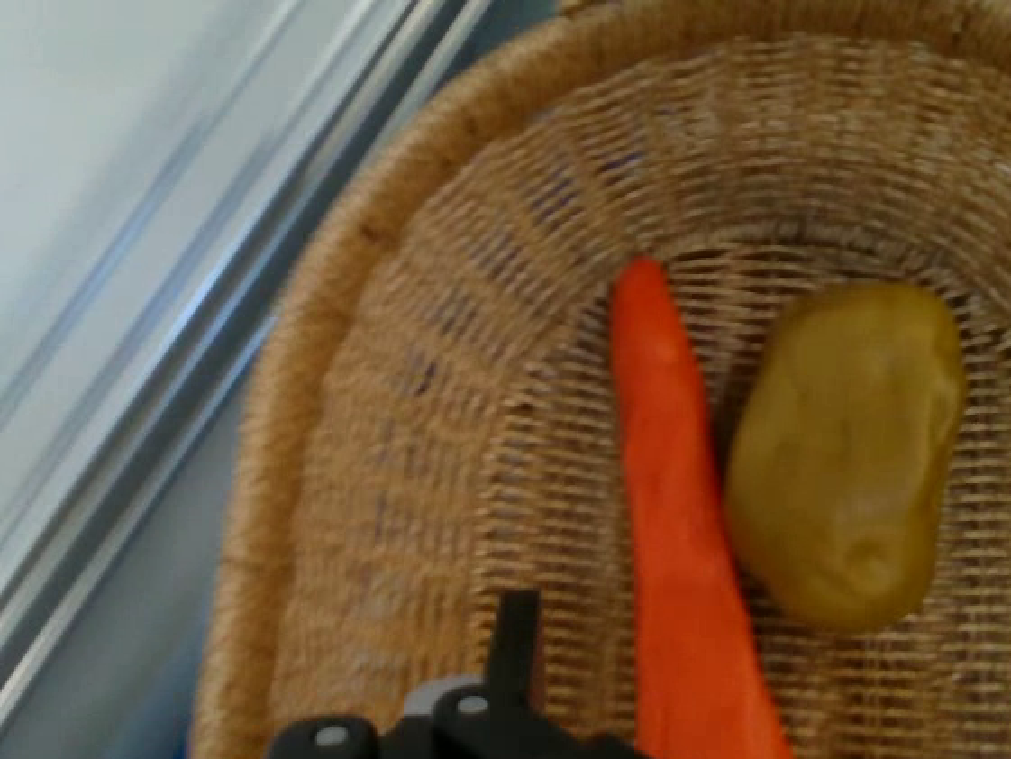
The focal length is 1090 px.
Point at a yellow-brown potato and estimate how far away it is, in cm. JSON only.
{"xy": [842, 446], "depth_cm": 27.2}
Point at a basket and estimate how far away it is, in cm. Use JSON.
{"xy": [786, 148], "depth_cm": 33.0}
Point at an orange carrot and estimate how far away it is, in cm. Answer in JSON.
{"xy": [707, 713], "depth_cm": 27.5}
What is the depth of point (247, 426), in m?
0.282
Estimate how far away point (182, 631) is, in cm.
49.7
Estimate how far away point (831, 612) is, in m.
0.275
